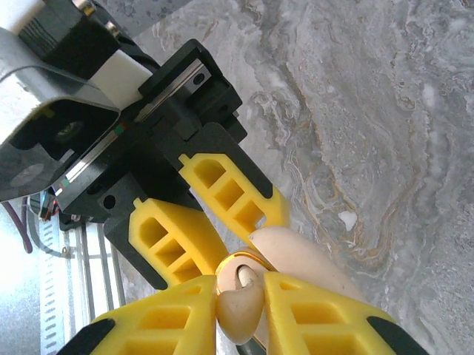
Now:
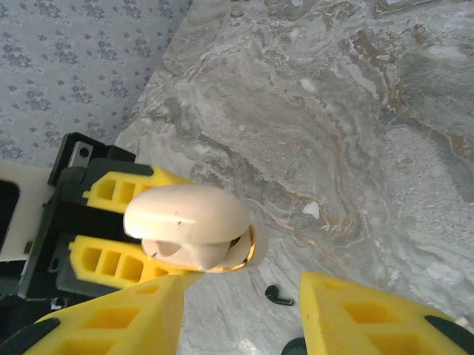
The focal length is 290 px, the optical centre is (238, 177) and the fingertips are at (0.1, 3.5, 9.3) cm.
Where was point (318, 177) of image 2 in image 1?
[373, 194]
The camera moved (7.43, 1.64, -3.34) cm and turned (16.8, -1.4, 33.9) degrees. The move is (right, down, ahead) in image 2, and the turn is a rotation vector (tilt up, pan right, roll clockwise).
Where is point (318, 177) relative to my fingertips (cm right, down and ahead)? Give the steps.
Same point in image 1: (373, 194)
Lens distortion: small
Corrected for the turn = (373, 194) rotated by (-16.8, 1.4, -33.9) degrees = (395, 193)
Disparity in x = 395 - 318 = 77 px
Pixels from centre = 395 - 238 = 157 px
Depth = (focal length * move right - pixels from centre * move ahead) / disparity = (290 * 7.43 - 157 * (-3.34)) / 77 = (2154.7 - (-524.38)) / 77 = 2679.08 / 77 = 34.8 cm
Right of the camera = (x - centre x) * depth / focal length = (318 - 238) * 34.8 / 290 = 9.6 cm
Down from the camera = (y - centre y) * depth / focal length = (177 - 177) * 34.8 / 290 = 0.0 cm
Offset = (right, down, depth) - fingertips = (9.6, 0.0, 34.8) - (0.1, 3.5, 9.3) = (9.5, -3.5, 25.5) cm
Between the fingers? no
